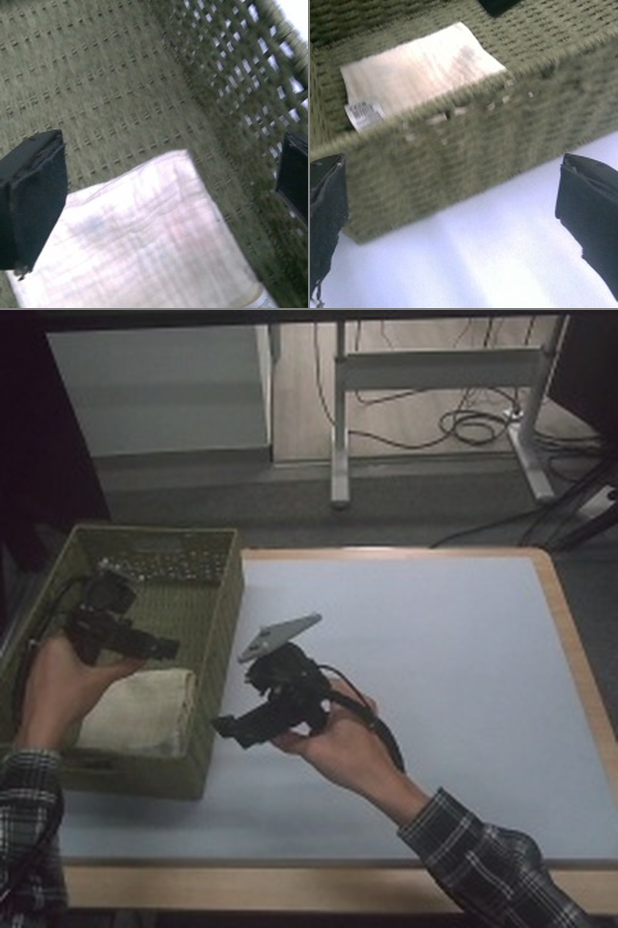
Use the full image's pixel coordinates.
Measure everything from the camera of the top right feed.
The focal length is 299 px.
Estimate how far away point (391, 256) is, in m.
0.220
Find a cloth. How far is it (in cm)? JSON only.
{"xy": [418, 66], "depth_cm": 29.2}
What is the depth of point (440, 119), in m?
0.146
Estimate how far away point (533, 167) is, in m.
0.239
